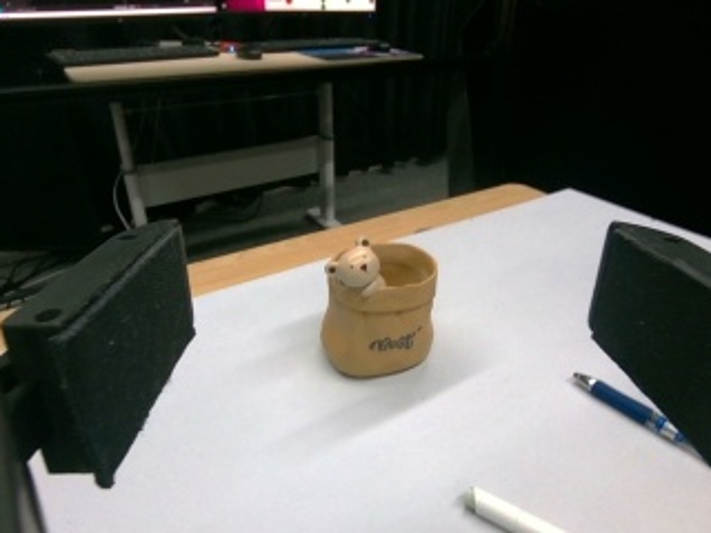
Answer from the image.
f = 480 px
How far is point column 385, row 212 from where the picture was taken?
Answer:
215.8 centimetres
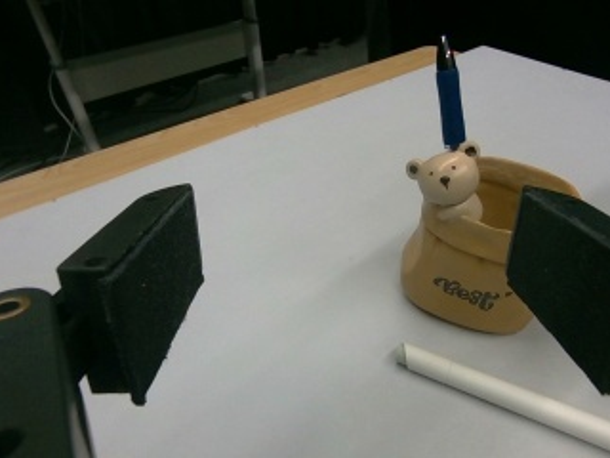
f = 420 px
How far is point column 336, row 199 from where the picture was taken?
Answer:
34.1 centimetres
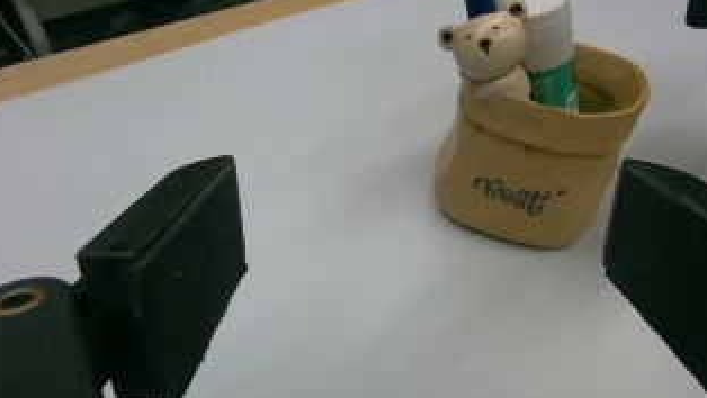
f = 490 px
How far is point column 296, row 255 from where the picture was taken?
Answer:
23.4 centimetres
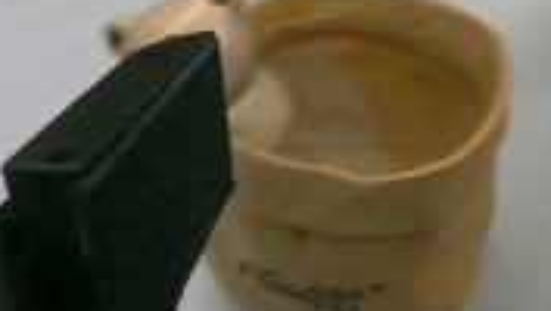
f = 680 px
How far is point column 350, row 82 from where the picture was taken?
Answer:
19.8 centimetres
